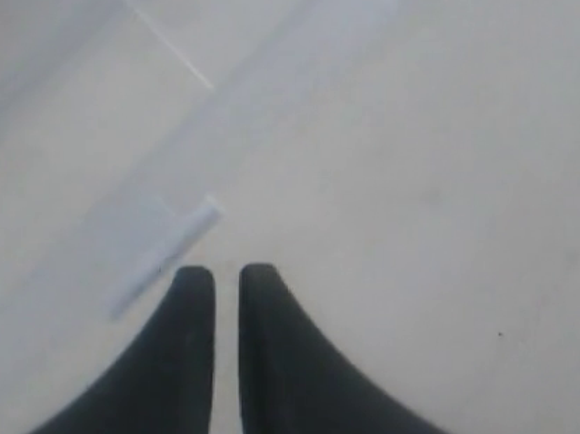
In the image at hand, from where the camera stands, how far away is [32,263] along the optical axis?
0.292 m

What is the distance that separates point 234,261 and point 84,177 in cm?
7.7

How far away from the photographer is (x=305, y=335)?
100 mm

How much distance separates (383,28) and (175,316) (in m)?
0.243

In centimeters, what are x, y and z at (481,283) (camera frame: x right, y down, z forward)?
(7.8, 2.7, 29.3)

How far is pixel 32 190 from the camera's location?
0.298 meters

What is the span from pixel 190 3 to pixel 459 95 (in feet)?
0.425

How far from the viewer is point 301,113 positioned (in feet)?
1.009

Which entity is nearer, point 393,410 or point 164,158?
point 393,410

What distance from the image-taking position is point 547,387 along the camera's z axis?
28.5cm

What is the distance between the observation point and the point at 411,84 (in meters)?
0.311

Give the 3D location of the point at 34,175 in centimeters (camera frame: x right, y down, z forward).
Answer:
(-11.5, -1.9, 30.0)

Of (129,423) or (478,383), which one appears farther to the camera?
(478,383)

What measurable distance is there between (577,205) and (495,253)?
0.131ft

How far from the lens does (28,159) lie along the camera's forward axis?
0.301 m

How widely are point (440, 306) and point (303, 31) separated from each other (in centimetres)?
13.6

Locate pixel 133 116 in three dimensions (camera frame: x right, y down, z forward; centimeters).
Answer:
(-7.1, -4.6, 30.6)

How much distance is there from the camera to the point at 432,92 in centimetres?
31.0

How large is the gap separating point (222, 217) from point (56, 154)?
0.081 metres

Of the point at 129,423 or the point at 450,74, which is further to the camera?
the point at 450,74

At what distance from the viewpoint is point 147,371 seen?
8.7 cm
